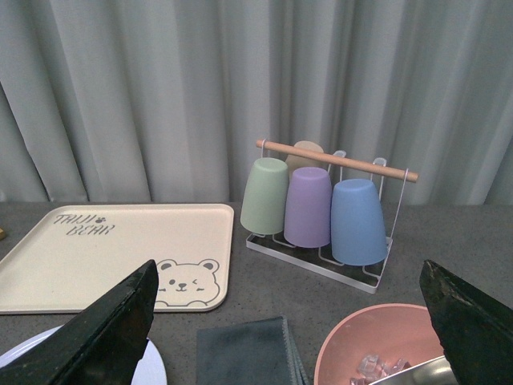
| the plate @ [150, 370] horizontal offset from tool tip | left by 13 centimetres |
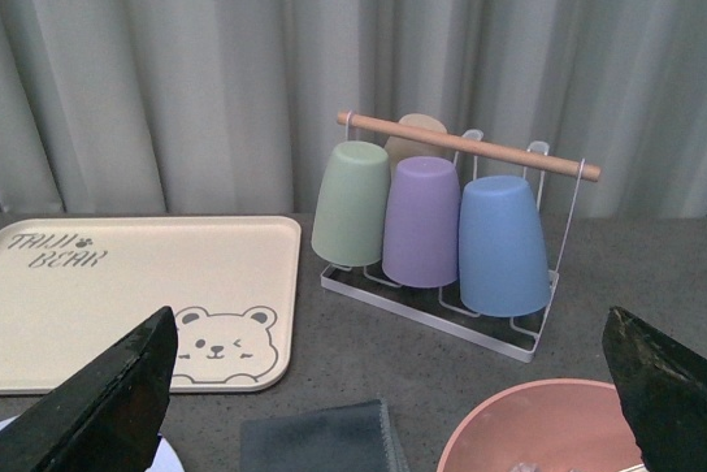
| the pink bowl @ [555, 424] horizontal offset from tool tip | right by 13 centimetres |
